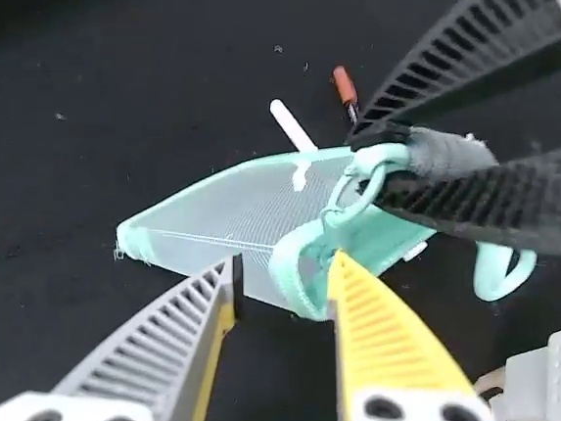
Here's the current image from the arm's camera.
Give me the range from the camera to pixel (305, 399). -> Roughly 0.288 meters from the viewpoint.
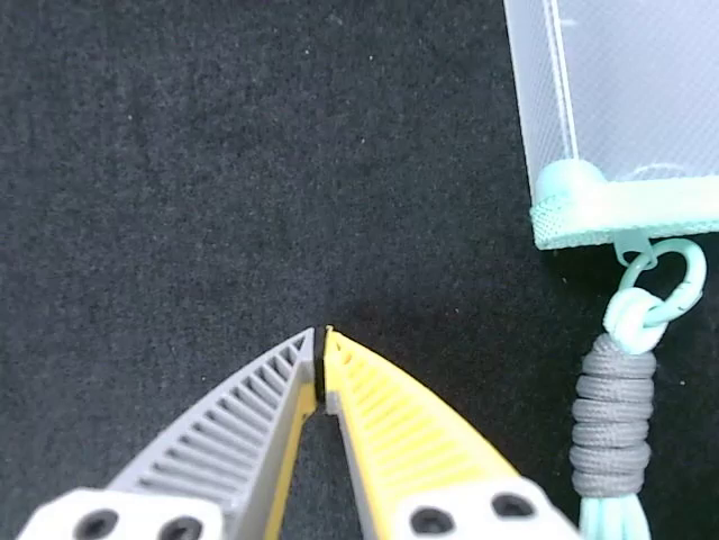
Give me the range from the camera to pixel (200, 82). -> Roughly 0.144 meters from the viewpoint.
